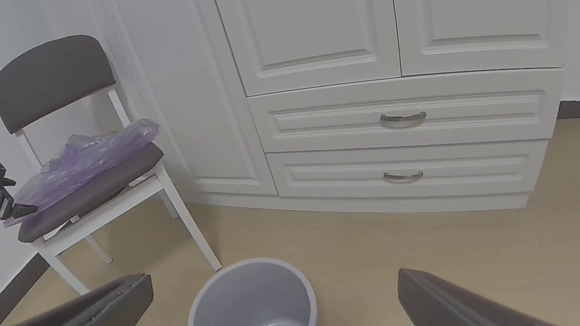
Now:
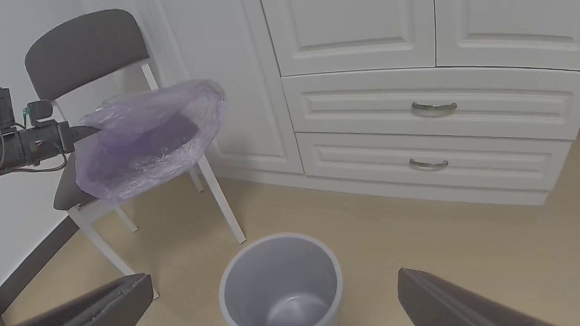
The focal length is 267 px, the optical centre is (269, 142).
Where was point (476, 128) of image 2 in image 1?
[448, 136]
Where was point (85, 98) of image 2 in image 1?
[55, 127]
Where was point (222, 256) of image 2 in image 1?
[197, 285]
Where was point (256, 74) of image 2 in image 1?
[222, 95]
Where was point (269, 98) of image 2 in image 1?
[236, 120]
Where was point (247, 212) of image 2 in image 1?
[221, 237]
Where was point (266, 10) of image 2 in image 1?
[228, 30]
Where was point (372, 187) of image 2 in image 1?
[347, 204]
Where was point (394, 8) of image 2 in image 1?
[354, 20]
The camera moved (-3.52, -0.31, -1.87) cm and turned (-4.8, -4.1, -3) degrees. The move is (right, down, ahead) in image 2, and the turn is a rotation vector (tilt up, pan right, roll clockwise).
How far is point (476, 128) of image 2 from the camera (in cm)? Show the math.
In image 1: (448, 136)
Lens distortion: too large to triangulate
Depth ≈ 56.6 cm
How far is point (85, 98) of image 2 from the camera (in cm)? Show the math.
In image 1: (55, 127)
Lens distortion: too large to triangulate
Depth ≈ 114.9 cm
